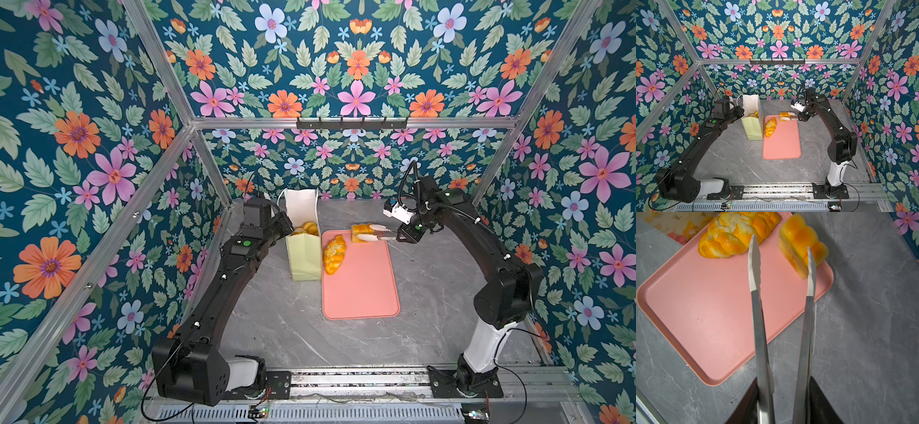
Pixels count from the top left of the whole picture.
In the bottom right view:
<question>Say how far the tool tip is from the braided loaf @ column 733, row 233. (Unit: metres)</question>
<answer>approx. 0.266 metres</answer>
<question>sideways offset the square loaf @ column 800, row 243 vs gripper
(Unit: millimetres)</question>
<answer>right 32 millimetres</answer>
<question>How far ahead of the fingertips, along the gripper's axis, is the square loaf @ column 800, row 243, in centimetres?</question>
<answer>approx. 17.3 centimetres</answer>
